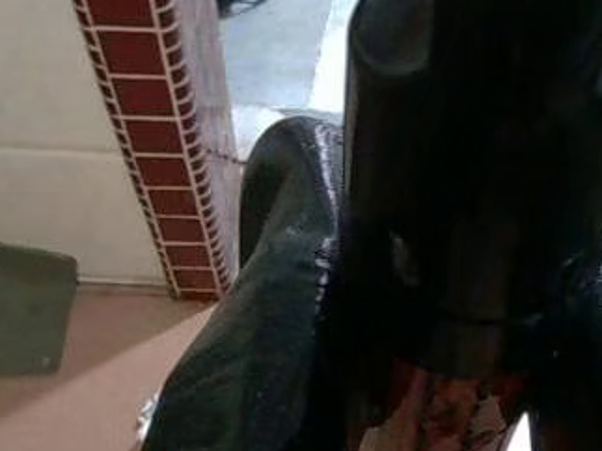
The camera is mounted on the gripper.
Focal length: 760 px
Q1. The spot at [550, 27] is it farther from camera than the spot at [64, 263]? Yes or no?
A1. no

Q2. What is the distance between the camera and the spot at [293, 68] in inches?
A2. approx. 44.7 inches

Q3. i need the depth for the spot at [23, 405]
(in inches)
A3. approx. 34.2 inches

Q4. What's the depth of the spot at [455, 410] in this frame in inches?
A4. approx. 3.0 inches

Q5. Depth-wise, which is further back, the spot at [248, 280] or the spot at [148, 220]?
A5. the spot at [148, 220]

